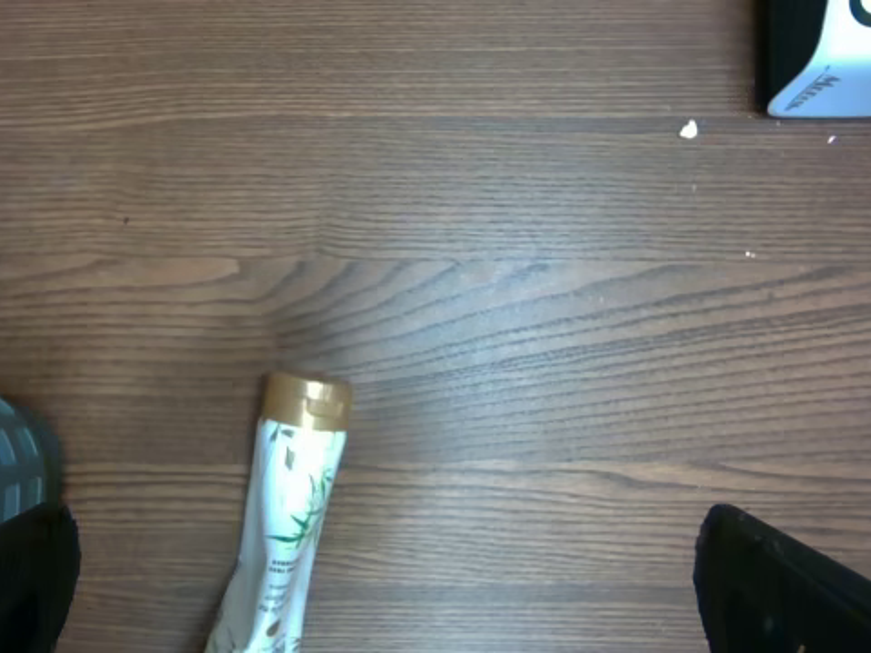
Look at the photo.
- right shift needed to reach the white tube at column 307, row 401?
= Nope.
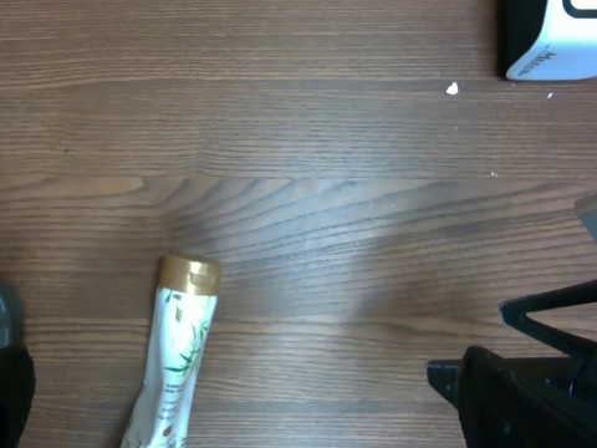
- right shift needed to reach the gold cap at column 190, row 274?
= Nope.
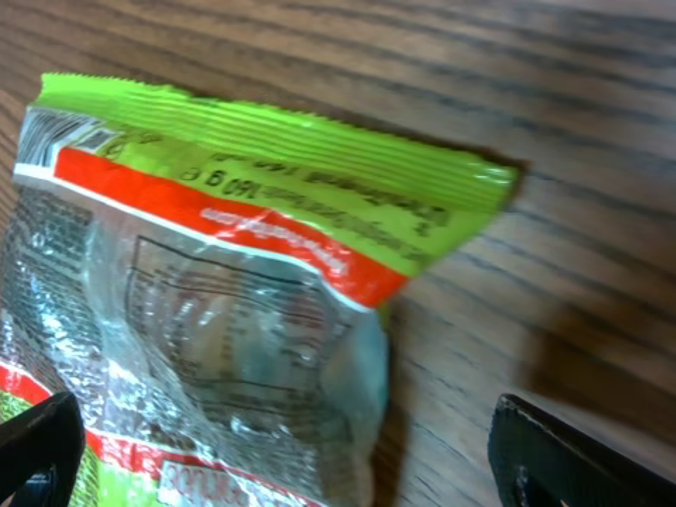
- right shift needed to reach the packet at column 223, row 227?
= Nope.
